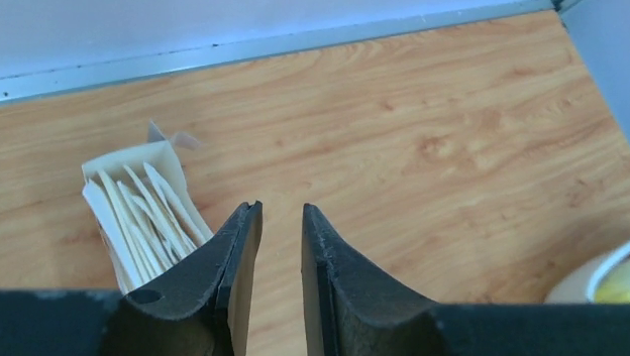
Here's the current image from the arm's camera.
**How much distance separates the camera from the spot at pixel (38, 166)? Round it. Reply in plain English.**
From the viewpoint of this photo, the spot at pixel (38, 166) is 0.35 m away.

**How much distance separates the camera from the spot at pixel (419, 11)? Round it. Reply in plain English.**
From the viewpoint of this photo, the spot at pixel (419, 11) is 0.60 m away.

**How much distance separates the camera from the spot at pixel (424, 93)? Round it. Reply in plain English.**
From the viewpoint of this photo, the spot at pixel (424, 93) is 0.56 m away.

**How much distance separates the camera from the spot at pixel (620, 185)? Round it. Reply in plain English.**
From the viewpoint of this photo, the spot at pixel (620, 185) is 0.66 m away.

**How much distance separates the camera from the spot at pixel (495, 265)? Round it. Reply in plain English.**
From the viewpoint of this photo, the spot at pixel (495, 265) is 0.52 m away.

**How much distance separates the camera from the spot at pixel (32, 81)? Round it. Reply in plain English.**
From the viewpoint of this photo, the spot at pixel (32, 81) is 0.39 m away.

